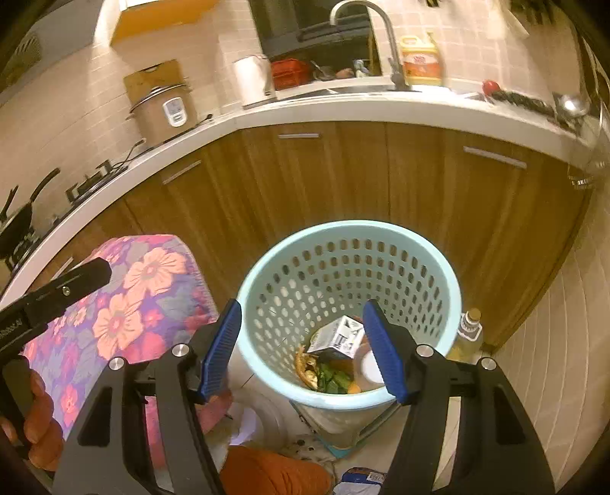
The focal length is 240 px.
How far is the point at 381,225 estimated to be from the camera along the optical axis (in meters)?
0.333

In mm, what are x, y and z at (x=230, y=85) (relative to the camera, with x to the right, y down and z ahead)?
(-396, -875, 1005)

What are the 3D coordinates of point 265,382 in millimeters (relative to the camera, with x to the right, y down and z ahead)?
(-36, 129, 195)

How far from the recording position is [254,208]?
91.0 cm

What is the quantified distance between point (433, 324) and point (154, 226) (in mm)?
730

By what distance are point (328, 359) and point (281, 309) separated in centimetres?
11.3

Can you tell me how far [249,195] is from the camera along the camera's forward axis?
0.873 meters

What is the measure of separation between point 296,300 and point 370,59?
1.048 meters

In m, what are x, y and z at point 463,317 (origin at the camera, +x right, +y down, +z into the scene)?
(0.436, 0.191, 0.513)

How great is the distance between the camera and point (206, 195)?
2.375ft

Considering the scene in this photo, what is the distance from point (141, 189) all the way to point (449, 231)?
2.739 ft

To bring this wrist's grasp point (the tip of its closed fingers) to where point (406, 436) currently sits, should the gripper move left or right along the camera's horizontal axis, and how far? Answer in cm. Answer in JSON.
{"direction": "right", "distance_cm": 2.5}

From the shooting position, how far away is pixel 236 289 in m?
0.957

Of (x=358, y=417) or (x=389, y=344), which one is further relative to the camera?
(x=358, y=417)

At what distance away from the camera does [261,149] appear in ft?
2.394

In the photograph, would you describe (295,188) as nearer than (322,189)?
No

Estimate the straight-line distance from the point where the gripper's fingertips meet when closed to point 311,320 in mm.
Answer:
324

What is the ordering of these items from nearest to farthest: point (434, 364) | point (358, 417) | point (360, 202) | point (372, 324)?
point (434, 364) → point (372, 324) → point (358, 417) → point (360, 202)

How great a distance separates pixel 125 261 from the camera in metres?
0.317

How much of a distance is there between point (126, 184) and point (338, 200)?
24.34 inches

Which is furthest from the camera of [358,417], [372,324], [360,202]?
[360,202]

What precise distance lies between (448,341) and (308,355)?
27.0cm

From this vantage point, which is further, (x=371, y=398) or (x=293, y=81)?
(x=293, y=81)

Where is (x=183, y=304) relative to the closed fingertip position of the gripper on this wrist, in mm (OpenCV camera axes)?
(-142, 30, 115)

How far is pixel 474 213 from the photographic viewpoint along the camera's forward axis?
0.427 metres

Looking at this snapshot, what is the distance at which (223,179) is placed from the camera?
760mm

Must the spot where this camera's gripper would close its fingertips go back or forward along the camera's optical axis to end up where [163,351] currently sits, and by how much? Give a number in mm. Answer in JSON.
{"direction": "forward", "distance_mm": 57}
